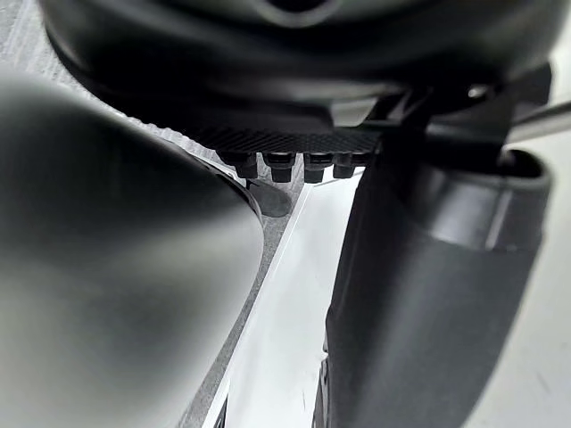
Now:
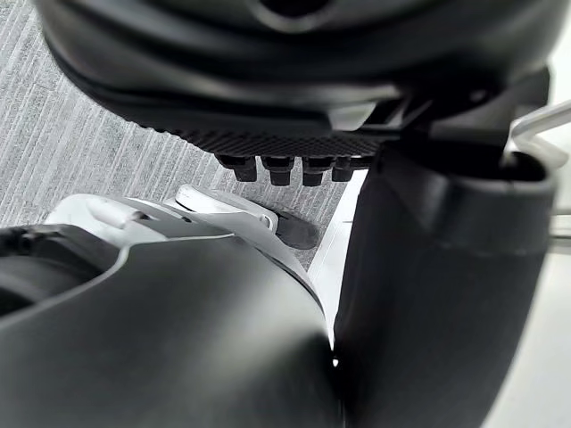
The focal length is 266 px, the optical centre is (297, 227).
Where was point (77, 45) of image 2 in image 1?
on the gripper
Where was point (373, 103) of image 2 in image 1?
on the gripper
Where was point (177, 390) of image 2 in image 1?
[46, 239]
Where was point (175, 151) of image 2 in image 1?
hidden
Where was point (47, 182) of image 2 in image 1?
hidden
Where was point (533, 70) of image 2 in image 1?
on the gripper
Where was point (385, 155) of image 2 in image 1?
on the gripper
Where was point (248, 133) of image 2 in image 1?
on the gripper
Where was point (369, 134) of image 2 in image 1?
on the gripper
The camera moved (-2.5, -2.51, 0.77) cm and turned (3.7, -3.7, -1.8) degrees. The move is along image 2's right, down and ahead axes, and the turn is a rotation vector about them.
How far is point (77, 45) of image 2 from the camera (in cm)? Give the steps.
Match in image 1: it moves with the camera, so can't triangulate
Depth ~ 4.5 cm
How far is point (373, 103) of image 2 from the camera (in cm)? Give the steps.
Match in image 1: it moves with the camera, so can't triangulate
Depth ~ 5.4 cm
